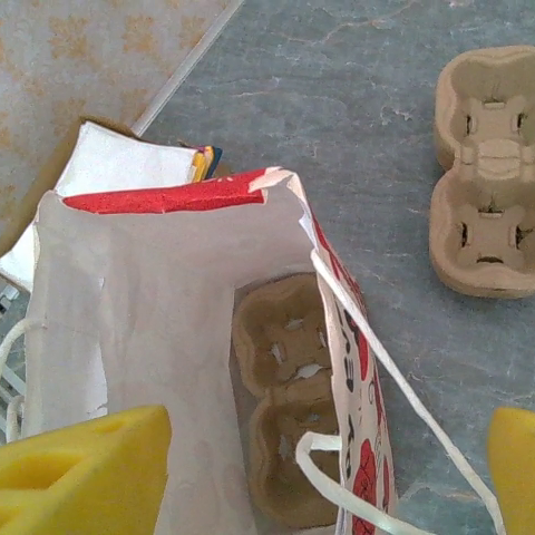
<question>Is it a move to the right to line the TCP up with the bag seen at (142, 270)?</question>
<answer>no</answer>
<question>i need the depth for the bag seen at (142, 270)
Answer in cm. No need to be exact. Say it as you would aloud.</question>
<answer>twenty-seven centimetres</answer>
